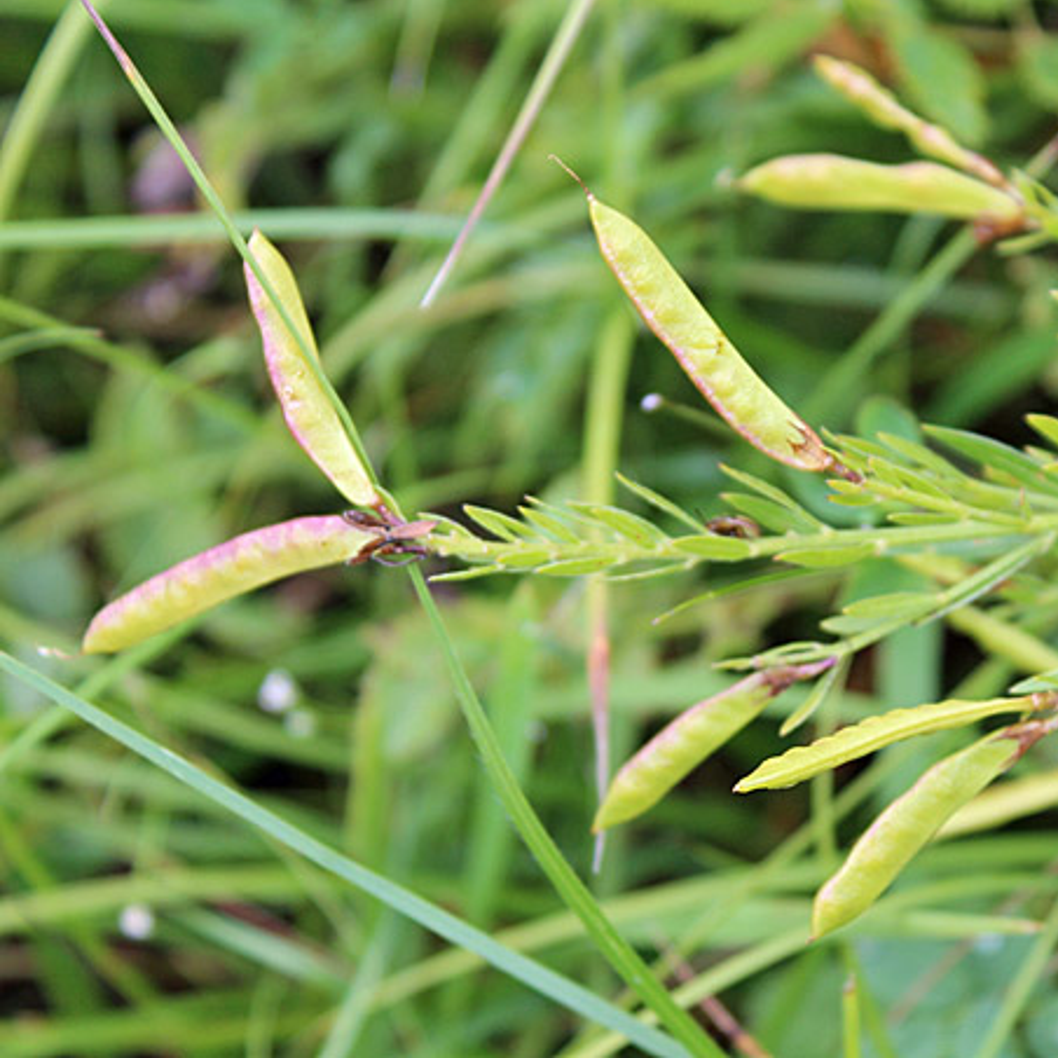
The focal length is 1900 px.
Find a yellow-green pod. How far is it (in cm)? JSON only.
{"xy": [878, 188], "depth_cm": 15.6}
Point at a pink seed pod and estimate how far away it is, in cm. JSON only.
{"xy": [223, 576], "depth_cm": 13.4}
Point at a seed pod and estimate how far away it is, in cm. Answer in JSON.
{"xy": [881, 738], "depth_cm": 12.7}
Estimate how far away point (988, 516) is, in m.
0.14
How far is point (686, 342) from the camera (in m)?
0.13
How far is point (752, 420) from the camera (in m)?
0.14
